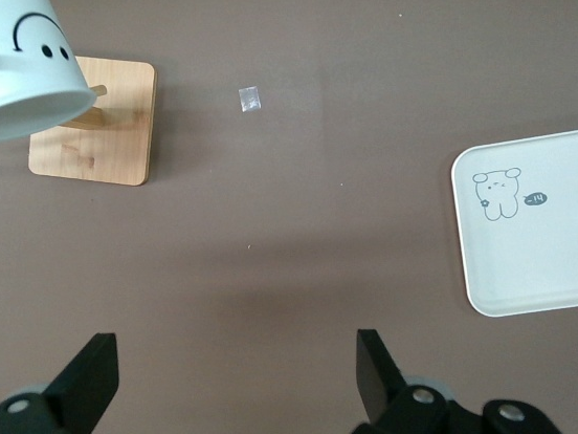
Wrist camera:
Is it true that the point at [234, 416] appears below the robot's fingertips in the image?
Yes
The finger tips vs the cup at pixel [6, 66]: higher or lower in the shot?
Lower
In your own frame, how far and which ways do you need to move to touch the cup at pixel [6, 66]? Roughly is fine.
Left: 14 cm, up: 13 cm and forward: 8 cm
